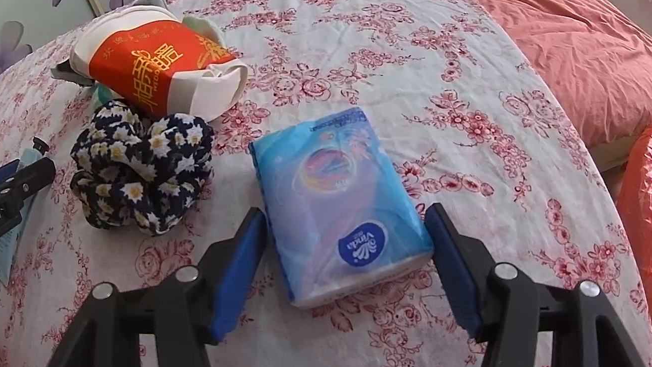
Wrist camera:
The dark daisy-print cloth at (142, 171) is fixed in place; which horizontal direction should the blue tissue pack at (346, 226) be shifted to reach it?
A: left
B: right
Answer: A: left
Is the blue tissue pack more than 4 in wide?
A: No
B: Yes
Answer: A: No
